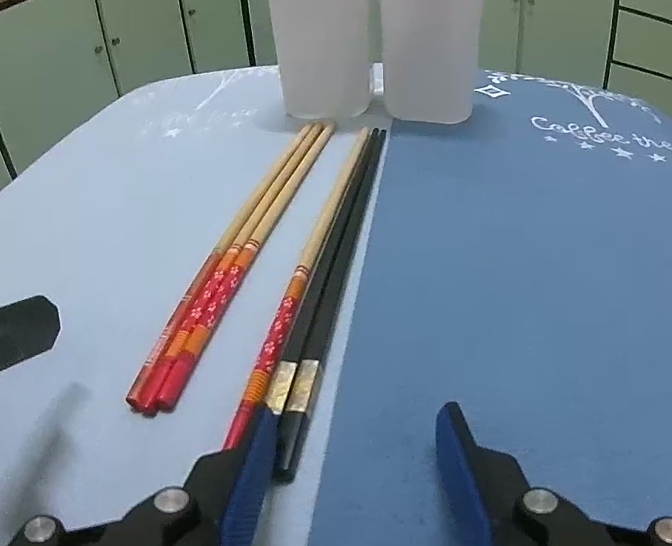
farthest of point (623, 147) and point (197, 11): point (197, 11)
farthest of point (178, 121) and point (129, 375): point (178, 121)
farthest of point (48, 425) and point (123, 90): point (123, 90)
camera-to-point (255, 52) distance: 82 inches
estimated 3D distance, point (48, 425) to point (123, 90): 66 inches
